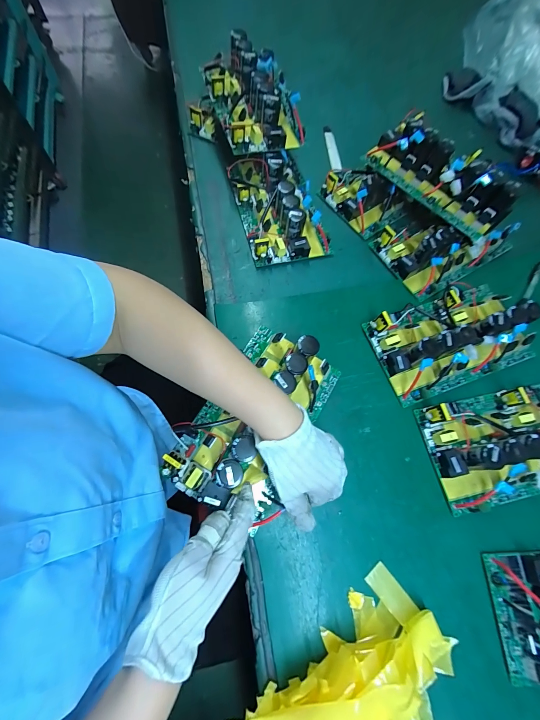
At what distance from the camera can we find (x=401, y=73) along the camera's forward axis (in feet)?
4.123

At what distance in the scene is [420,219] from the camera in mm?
535

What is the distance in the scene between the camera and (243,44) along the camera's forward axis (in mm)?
516

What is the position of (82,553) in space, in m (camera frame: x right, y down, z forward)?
(-0.137, 0.142, 0.214)

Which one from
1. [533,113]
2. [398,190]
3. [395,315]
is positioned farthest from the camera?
[533,113]

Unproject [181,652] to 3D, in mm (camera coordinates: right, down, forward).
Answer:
(-68, 226, 226)

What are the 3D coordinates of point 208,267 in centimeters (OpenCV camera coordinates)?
(-10.2, -15.2, 48.2)

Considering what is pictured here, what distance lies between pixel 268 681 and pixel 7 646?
26.7 centimetres

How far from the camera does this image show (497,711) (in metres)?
0.310

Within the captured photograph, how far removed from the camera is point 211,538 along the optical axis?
0.874 ft

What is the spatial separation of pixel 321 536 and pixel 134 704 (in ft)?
0.710

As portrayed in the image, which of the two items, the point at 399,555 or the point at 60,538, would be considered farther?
the point at 399,555

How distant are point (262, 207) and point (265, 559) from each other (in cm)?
52.4

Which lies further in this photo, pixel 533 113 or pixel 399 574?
pixel 533 113

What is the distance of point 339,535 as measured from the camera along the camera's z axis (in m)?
0.355

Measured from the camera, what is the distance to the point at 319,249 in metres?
0.513

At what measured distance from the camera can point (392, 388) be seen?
42.6cm

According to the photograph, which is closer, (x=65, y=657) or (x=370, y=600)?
(x=65, y=657)

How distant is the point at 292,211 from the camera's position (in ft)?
1.518

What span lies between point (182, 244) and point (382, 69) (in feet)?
4.071

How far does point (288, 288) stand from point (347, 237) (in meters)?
0.165

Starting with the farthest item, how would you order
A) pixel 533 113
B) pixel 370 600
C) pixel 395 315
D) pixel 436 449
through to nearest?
pixel 533 113, pixel 395 315, pixel 436 449, pixel 370 600

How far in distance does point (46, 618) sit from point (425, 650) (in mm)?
365
